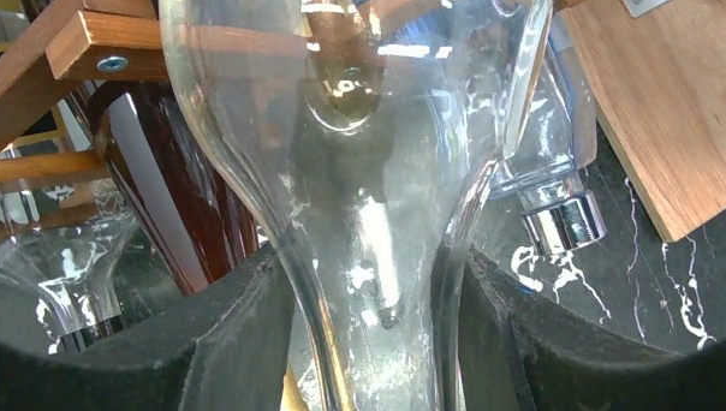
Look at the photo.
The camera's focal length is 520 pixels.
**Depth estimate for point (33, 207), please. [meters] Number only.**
0.25

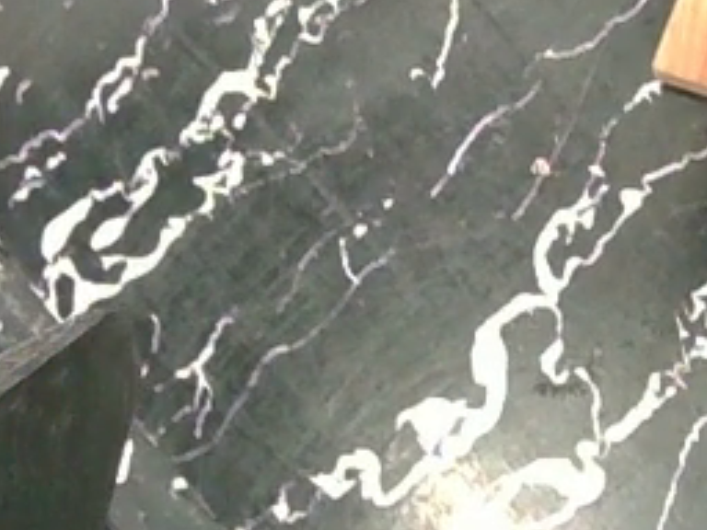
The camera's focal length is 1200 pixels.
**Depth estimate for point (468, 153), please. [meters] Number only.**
0.41

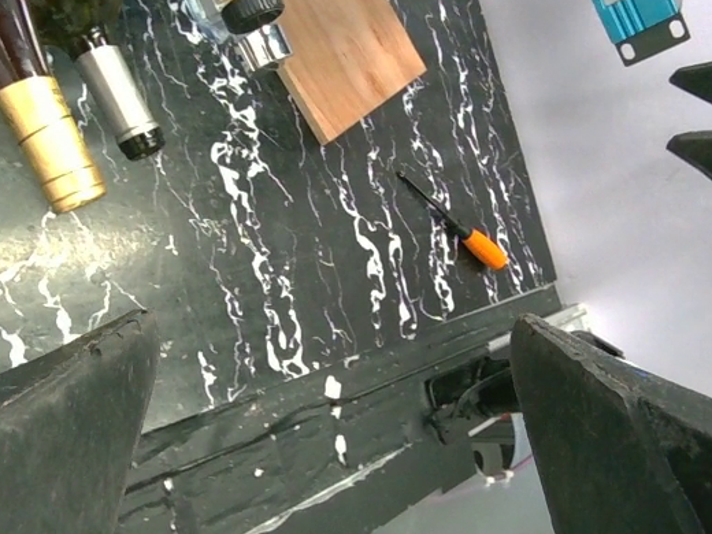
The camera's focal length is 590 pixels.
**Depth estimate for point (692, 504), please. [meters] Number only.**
0.07

